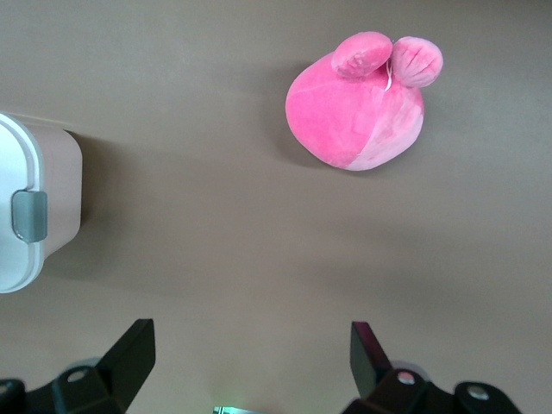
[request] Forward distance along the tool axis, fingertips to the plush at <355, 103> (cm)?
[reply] 23.5 cm.
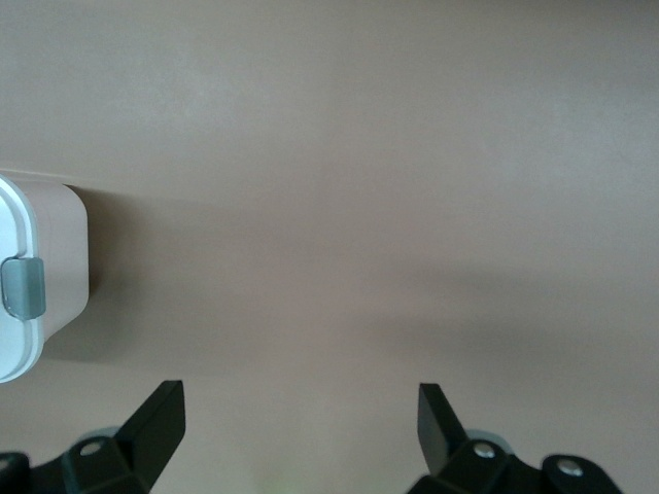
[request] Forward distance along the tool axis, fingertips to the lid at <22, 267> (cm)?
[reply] 24.9 cm.
